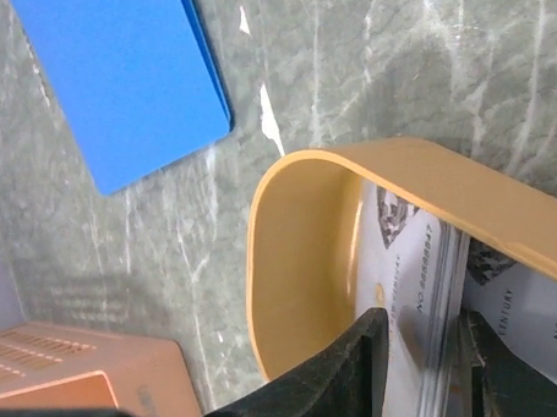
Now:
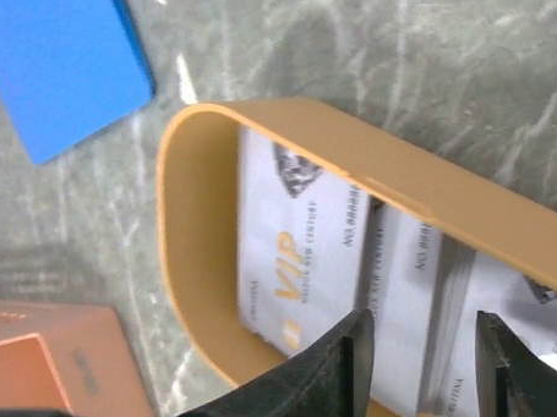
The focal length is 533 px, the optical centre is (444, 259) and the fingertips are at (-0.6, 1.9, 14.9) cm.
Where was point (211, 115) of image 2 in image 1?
[318, 162]
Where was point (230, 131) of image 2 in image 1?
[339, 179]
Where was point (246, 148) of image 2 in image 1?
[356, 198]
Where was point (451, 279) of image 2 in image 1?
out of view
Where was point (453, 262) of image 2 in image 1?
out of view
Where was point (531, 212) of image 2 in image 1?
out of view
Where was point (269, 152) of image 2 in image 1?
[375, 200]
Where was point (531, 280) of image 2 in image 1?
out of view
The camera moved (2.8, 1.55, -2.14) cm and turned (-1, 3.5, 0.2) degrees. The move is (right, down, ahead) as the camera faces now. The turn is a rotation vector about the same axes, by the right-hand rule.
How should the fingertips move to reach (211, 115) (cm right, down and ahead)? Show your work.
Match in image 1: (318, 162)
Lens distortion: small
Without the rotation = (318, 162) rotated by (1, -3.5, -0.2) degrees = (282, 151)
Parallax in x = 282 - 211 = 71 px
Pixels from centre = 282 - 444 = -162 px
Depth = (focal length * move right - pixels from centre * move ahead) / parallax = (533 * 2.8 - (-162) * (-2.14)) / 71 = (1492.4 - 346.68) / 71 = 1145.72 / 71 = 16.1 cm
Right of the camera = (x - centre x) * depth / focal length = (211 - 444) * 16.1 / 533 = -7.0 cm
Down from the camera = (y - centre y) * depth / focal length = (115 - 259) * 16.1 / 533 = -4.3 cm
Offset = (right, down, depth) - fingertips = (-7.0, -4.3, 16.1) - (-0.6, 1.9, 14.9) = (-6.4, -6.2, 1.2) cm
Would closing now pinch that exact spot? no
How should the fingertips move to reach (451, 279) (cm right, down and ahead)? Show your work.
Match in image 1: out of view, so can't triangulate
Depth by eye ≈ 15.7 cm
Right of the camera = (x - centre x) * depth / focal length = (451 - 444) * 15.7 / 533 = 0.2 cm
Down from the camera = (y - centre y) * depth / focal length = (279 - 259) * 15.7 / 533 = 0.6 cm
Offset = (right, down, depth) - fingertips = (0.2, 0.6, 15.7) - (-0.6, 1.9, 14.9) = (0.8, -1.3, 0.8) cm
Would closing now pinch that exact spot? maybe
